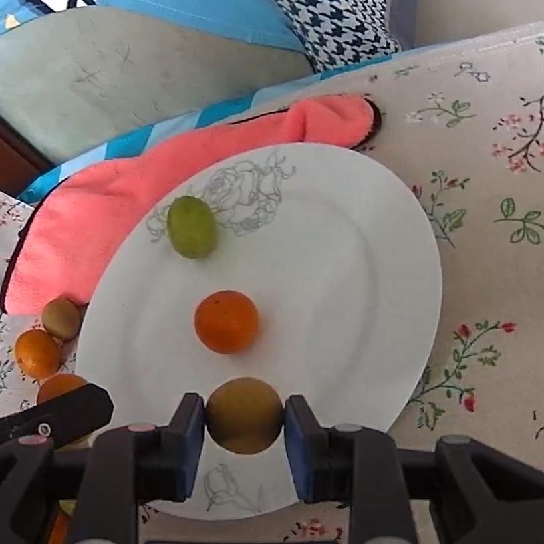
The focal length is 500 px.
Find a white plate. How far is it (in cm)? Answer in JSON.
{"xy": [323, 239], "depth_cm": 24.7}
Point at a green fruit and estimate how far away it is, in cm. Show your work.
Position in the image: (189, 221)
Edge pixels: (192, 196), (192, 258)
Span in the image = 258 - 196 = 62 px
Actual span ~ 3.5 cm
Distance from the camera = focal length * actual span / span in the image = 500 * 3.5 / 62 = 28.2 cm
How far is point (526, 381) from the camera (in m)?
0.167
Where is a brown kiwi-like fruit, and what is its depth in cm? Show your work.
Position in the image: (245, 411)
Edge pixels: (243, 377), (243, 454)
Span in the image = 454 - 377 = 77 px
Actual span ~ 2.2 cm
Distance from the camera = focal length * actual span / span in the image = 500 * 2.2 / 77 = 14.3 cm
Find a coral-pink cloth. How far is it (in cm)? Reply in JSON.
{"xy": [78, 227], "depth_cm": 34.3}
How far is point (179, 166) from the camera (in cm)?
32.1
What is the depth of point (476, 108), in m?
0.242
